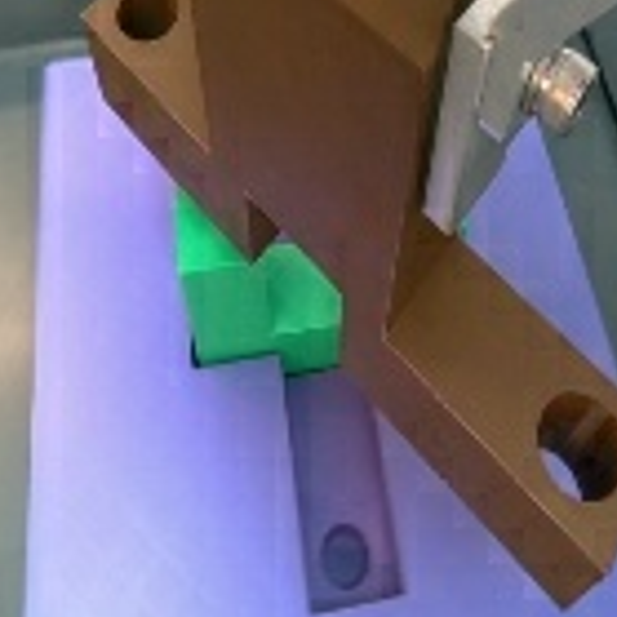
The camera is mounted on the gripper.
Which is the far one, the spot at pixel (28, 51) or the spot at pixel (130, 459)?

the spot at pixel (28, 51)

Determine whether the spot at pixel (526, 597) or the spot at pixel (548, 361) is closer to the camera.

the spot at pixel (548, 361)

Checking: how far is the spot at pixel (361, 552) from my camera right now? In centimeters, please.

around 27.7 centimeters

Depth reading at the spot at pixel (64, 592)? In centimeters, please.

around 24.7 centimeters

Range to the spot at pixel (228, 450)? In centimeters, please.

around 26.6 centimeters

